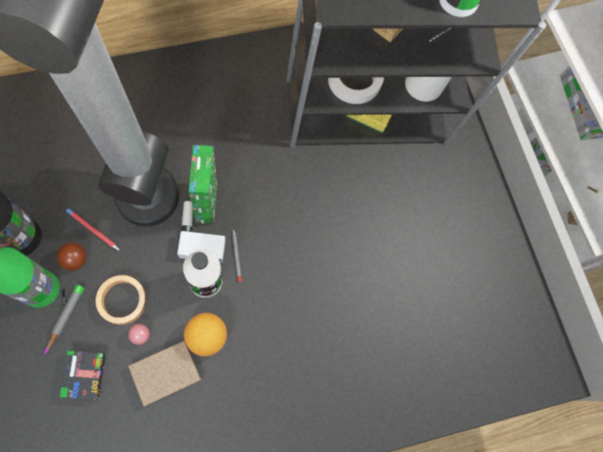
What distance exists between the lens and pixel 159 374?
1.052 metres

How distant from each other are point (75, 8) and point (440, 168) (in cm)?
89.8

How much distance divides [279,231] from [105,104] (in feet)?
1.735

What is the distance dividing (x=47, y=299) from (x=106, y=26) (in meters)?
0.595

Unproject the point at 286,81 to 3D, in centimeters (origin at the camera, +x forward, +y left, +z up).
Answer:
(129.7, 3.5, 33.9)

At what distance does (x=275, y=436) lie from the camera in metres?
1.066

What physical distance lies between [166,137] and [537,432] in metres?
1.430

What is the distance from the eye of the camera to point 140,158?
0.932 meters

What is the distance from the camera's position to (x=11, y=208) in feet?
3.202

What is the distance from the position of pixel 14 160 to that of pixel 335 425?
87.5 cm

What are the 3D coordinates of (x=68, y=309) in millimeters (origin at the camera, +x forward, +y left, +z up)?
(1076, 463, -167)

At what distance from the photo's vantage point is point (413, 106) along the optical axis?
1.144m

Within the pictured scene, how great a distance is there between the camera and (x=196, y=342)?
1.033 meters

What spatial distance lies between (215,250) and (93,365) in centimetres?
32.3

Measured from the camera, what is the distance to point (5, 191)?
114.9 centimetres

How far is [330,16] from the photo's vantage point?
0.856m

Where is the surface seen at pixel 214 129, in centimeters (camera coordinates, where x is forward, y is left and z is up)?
(124.3, 19.6, 21.8)

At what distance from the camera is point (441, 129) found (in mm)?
1294
